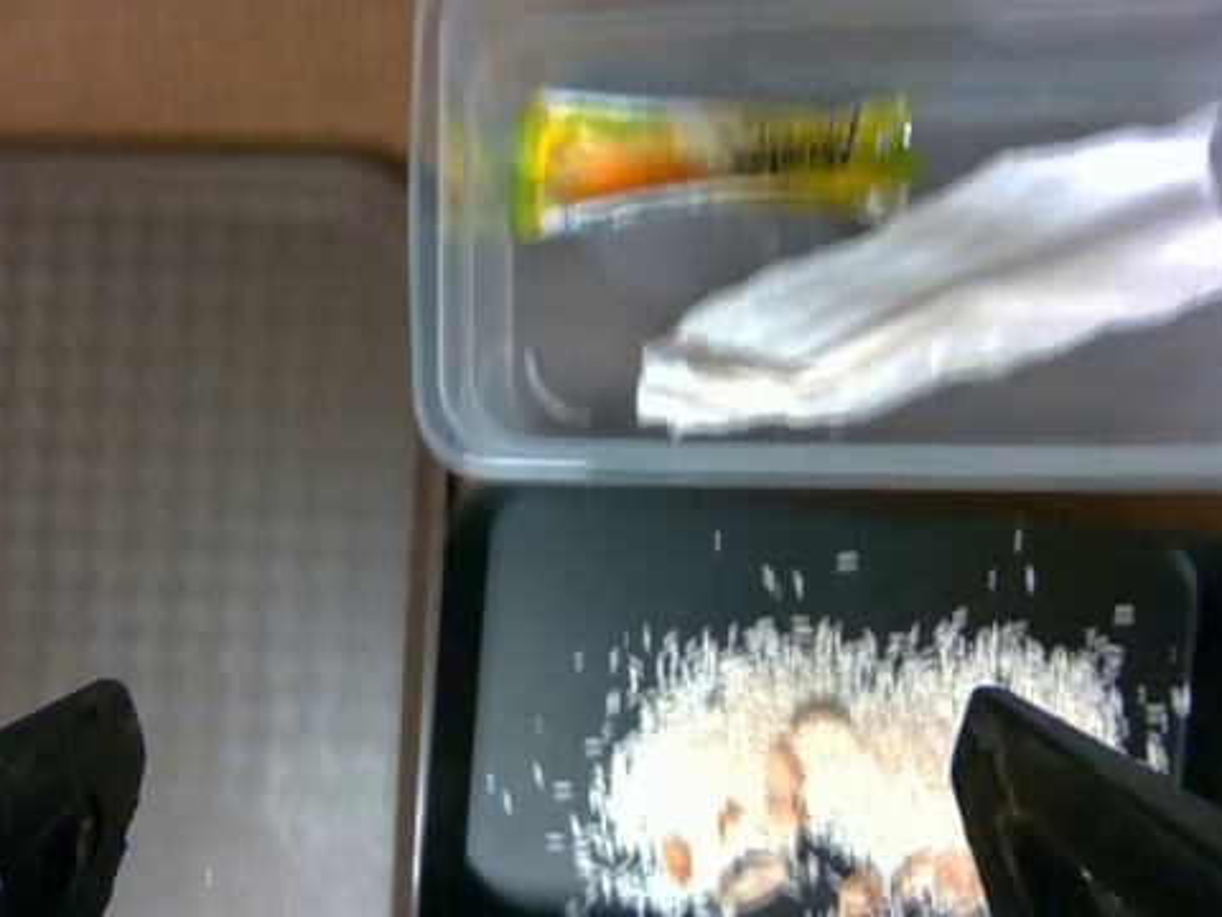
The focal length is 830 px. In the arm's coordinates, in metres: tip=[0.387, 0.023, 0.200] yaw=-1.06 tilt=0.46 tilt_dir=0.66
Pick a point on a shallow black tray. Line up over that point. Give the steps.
Shallow black tray: at (576, 564)
Going straight down, the gripper lands at: (582, 565)
Error right in the picture: about -0.002 m
Error up in the picture: about 0.000 m
Picture right, in the arm's axes = (cos(yaw), sin(yaw)) = (cos(-1.06), sin(-1.06)) = (0.489, -0.872)
Picture up, in the arm's axes = (-sin(yaw), cos(yaw)) = (0.872, 0.489)
Move = error right * picture right + error up * picture up = -0.002 * (0.489, -0.872) + 0.000 * (0.872, 0.489) = (-0.001, 0.002) m
New position = tip + move = (0.387, 0.023) + (-0.001, 0.002) = (0.386, 0.025) m
Distance to move = sqrt((-0.001)^2 + 0.002^2) = 0.002 m
Lined up before the move (within 0.02 m)? 0.002 < 0.02, so yes
